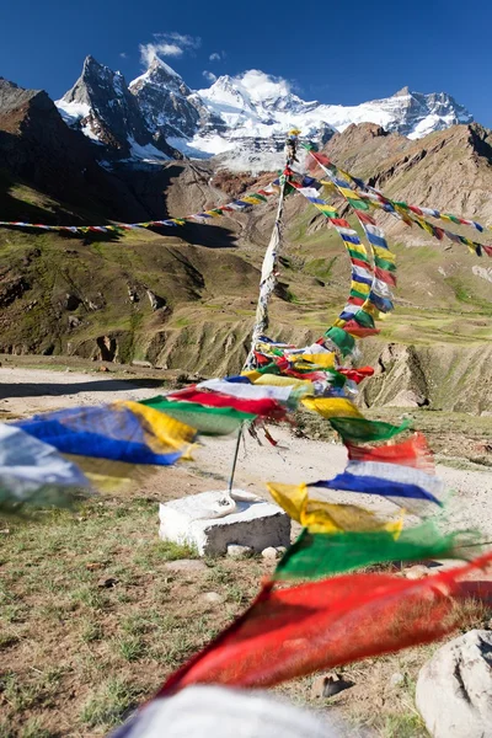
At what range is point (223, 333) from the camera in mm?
57031

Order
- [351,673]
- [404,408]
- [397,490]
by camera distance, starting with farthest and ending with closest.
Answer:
[404,408], [351,673], [397,490]

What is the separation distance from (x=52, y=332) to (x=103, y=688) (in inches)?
2490

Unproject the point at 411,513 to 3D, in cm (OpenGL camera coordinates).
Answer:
(111, -97, -349)

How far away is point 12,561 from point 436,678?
5490 millimetres

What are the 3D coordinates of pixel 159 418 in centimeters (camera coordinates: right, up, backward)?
(-54, -31, -327)

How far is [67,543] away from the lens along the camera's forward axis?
307 inches

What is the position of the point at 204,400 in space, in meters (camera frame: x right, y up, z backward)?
(-0.29, -0.22, -3.64)

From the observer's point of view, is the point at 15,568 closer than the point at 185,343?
Yes

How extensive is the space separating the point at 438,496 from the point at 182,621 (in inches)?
127

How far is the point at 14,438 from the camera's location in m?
2.82

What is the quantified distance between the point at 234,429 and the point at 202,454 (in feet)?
38.7

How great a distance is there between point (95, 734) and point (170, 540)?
408 centimetres

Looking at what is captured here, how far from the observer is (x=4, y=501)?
2666 millimetres

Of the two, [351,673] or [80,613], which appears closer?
[351,673]

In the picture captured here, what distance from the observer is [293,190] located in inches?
412

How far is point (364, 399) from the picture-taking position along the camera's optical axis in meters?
42.3

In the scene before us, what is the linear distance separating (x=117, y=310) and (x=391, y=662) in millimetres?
68903

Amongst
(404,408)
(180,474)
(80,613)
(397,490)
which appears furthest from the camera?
(404,408)

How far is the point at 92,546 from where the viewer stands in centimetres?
771

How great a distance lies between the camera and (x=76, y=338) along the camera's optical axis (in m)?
62.6

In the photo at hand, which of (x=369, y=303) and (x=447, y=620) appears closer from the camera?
(x=447, y=620)

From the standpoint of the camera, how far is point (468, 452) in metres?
20.1
